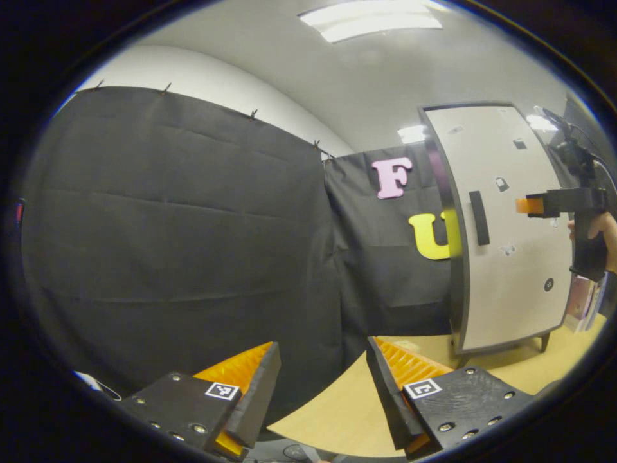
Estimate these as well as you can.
Prompt: Is the point at [445, 111] farther from the camera than the point at [143, 181]? Return a boolean.
Response: False

Prompt: Is the point at [244, 181] farther from the camera than the point at [180, 209]? Return a boolean.
Response: True

Prompt: Is the point at [326, 234] farther from the camera than the point at [439, 215]? Return a boolean.
Response: True

Prompt: Report the depth value at the point at [383, 189]. Measure in metres.
Response: 1.36

Prompt: How far is the point at [326, 234] to the point at [383, 189] (metres)?
Response: 0.54

